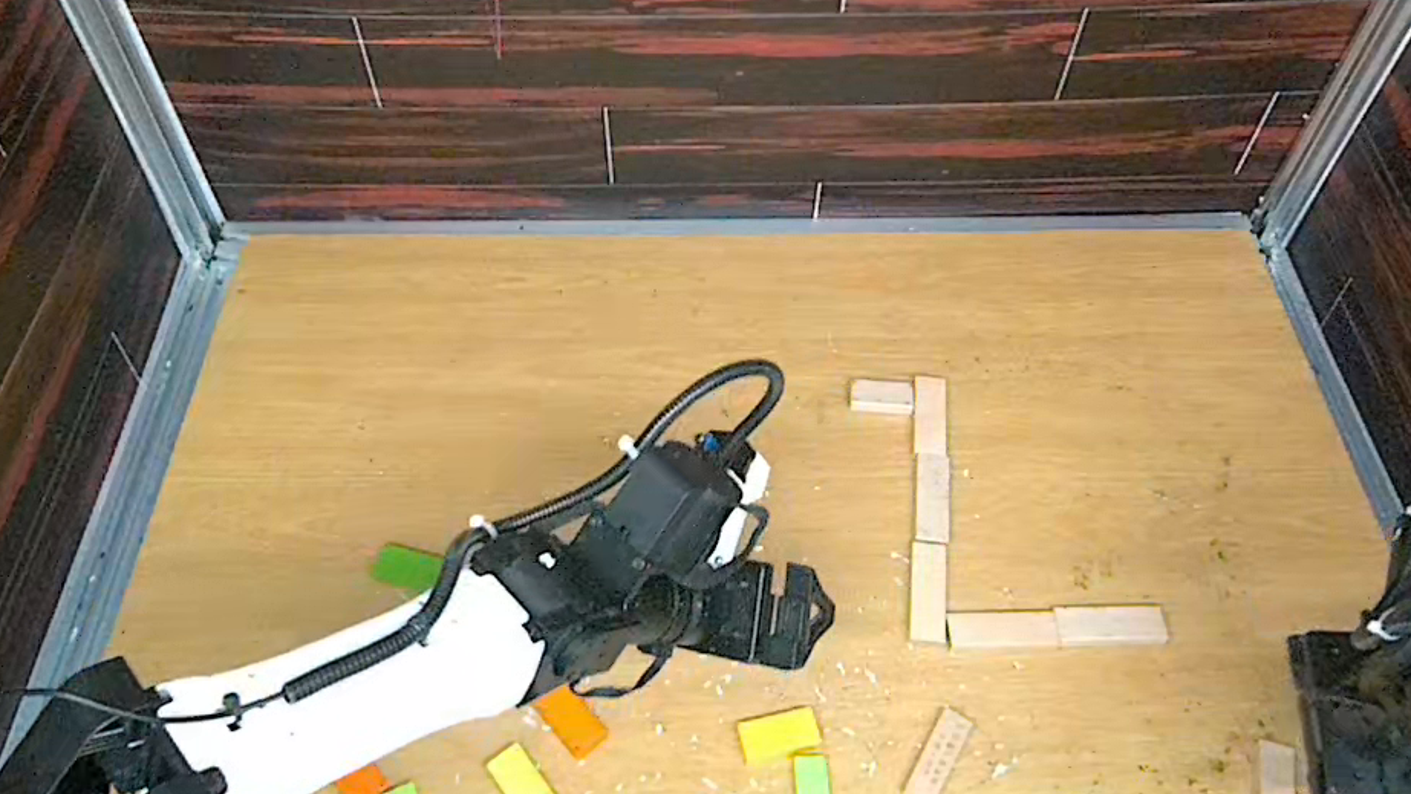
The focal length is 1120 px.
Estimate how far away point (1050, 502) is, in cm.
101.0
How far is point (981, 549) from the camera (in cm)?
97.8
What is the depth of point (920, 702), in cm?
89.0
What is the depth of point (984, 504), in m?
0.995
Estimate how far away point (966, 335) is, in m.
1.127
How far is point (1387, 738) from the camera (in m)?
0.641
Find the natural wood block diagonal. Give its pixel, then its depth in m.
(997, 629), 0.915 m
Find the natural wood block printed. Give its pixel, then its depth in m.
(941, 756), 0.852 m
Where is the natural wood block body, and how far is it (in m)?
(929, 559), 0.960 m
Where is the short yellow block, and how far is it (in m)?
(784, 735), 0.866 m
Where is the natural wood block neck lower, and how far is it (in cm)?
(932, 482), 100.6 cm
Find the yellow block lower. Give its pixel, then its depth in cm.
(522, 782), 84.4 cm
